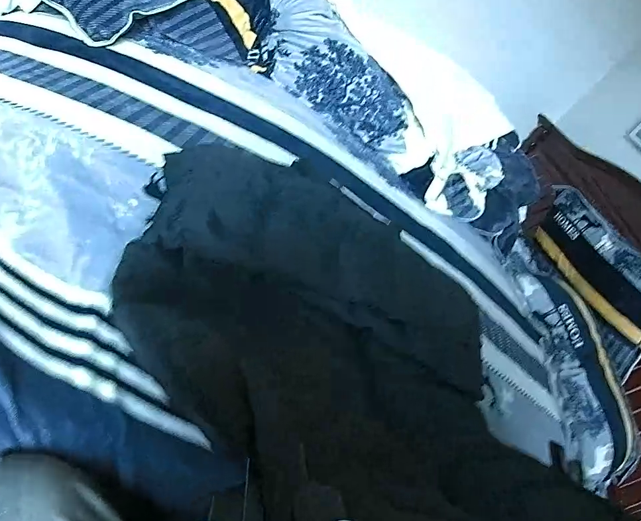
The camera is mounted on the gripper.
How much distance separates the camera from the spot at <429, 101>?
103.2 centimeters.
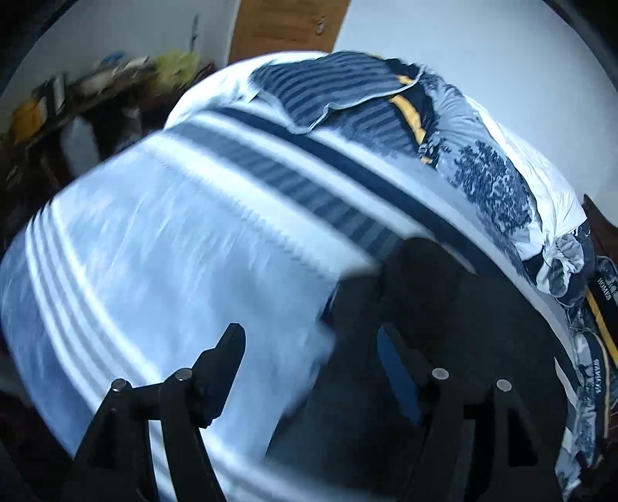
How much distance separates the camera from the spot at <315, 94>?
51.5 centimeters.
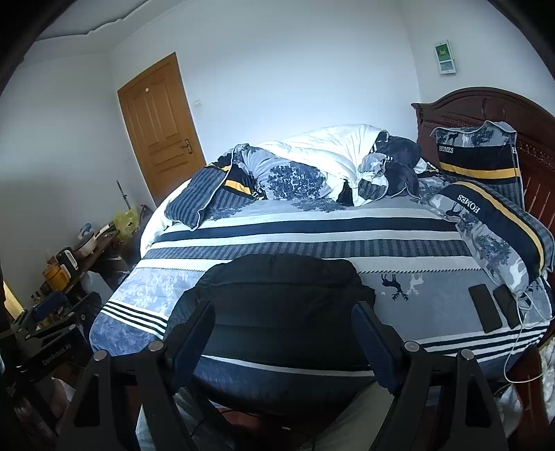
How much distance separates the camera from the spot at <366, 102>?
163.3 centimeters.
